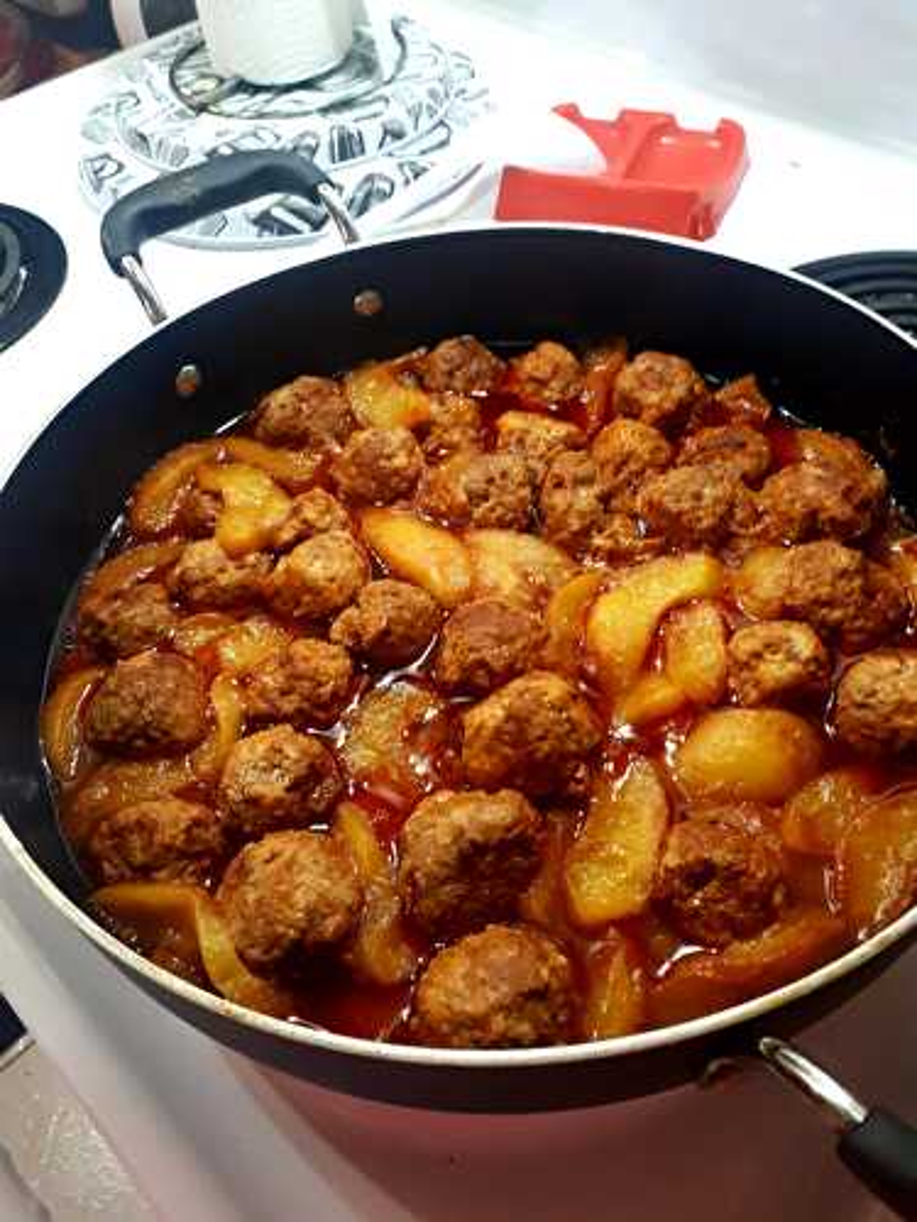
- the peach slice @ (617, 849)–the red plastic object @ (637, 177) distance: 386 mm.
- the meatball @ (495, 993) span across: 45 mm.
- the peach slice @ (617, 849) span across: 26 mm.
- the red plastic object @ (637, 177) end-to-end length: 111 mm.
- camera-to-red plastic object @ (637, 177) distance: 853 mm.
